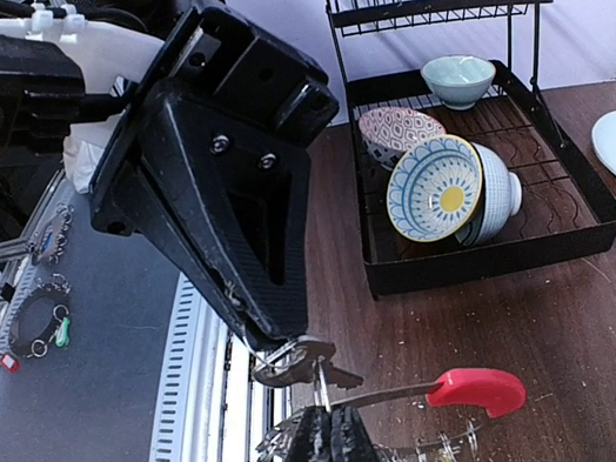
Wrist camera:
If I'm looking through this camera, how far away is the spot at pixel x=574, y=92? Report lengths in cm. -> 56.5 cm.
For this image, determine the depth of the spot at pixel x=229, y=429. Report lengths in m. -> 0.366 m.
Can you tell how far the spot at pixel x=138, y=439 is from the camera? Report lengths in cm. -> 37.3 cm.
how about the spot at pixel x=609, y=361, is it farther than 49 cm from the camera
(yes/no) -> No.
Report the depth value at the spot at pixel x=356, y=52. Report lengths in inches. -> 24.5 in.
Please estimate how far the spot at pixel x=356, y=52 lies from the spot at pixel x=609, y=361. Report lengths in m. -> 0.581 m.
